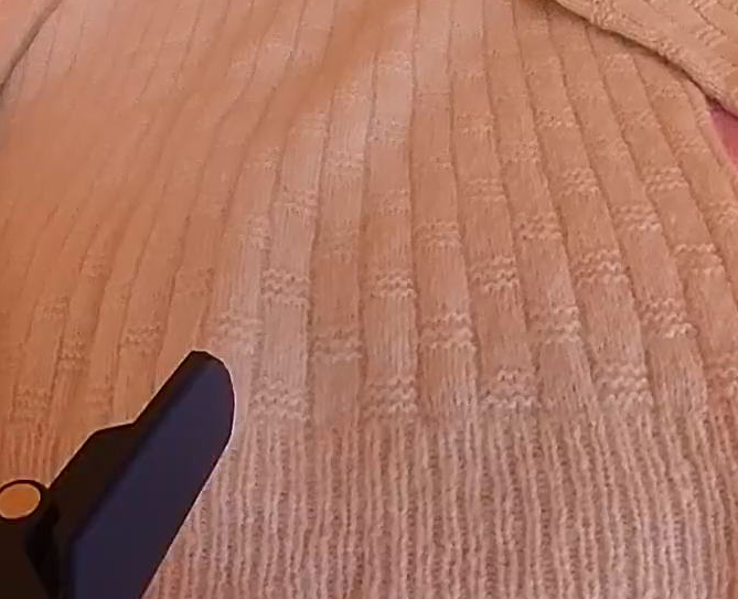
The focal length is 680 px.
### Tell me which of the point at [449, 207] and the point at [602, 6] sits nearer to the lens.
the point at [449, 207]

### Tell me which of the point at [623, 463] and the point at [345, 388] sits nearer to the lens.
the point at [623, 463]

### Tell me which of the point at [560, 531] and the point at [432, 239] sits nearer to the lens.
the point at [560, 531]

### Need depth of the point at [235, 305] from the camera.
20.9 cm

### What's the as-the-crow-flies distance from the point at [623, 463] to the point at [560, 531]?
2.5 cm

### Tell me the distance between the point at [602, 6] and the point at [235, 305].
21.1 cm

